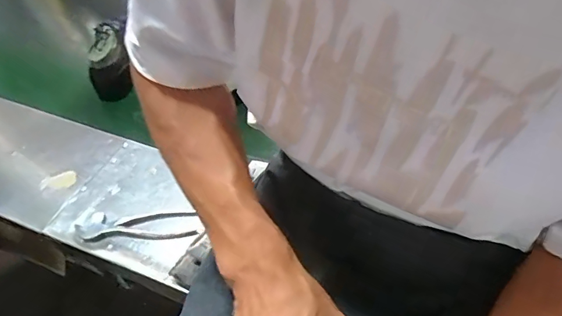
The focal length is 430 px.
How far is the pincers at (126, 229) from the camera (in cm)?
69.4
